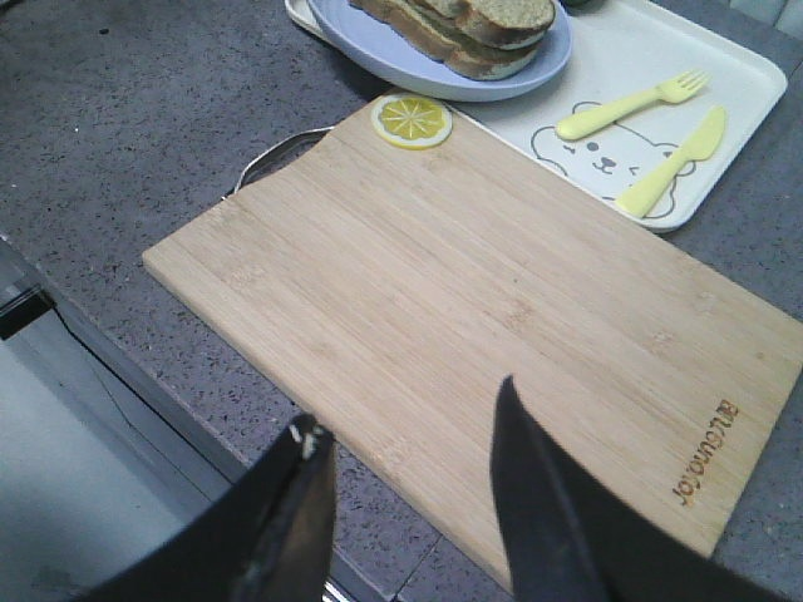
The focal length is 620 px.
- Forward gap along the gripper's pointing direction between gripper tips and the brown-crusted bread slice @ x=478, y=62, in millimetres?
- 405 millimetres
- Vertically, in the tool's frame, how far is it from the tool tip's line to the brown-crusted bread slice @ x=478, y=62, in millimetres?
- Up by 65 millimetres
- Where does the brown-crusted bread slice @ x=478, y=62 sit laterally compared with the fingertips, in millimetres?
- Right by 56 millimetres
